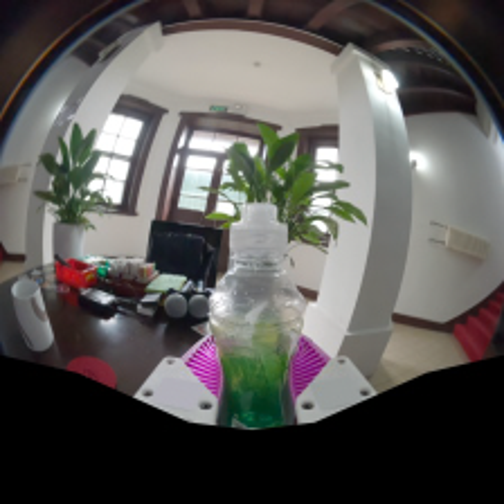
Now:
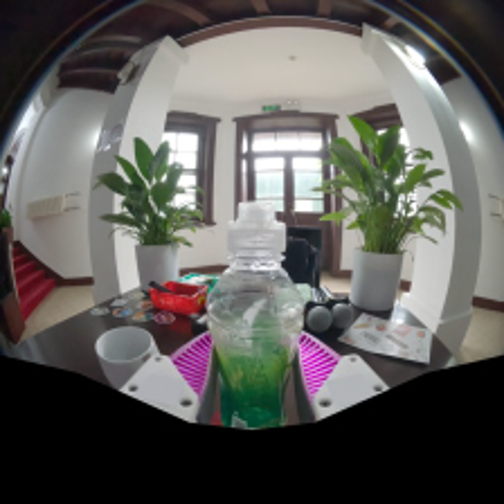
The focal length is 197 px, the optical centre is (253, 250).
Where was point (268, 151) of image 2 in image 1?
[203, 150]
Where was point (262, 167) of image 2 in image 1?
[193, 165]
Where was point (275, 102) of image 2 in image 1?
[224, 104]
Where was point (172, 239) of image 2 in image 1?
[78, 220]
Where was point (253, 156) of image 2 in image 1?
[187, 152]
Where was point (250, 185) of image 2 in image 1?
[178, 181]
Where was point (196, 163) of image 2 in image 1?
[133, 150]
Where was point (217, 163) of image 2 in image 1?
[151, 153]
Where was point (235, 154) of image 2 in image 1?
[171, 147]
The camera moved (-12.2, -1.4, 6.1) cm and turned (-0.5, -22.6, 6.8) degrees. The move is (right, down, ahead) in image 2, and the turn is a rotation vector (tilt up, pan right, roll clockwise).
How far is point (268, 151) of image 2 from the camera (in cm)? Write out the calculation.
Match in image 1: (203, 150)
Lens distortion: too large to triangulate
Depth ≈ 348.2 cm
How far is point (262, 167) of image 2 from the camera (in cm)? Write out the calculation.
Match in image 1: (193, 165)
Lens distortion: too large to triangulate
Depth ≈ 359.8 cm
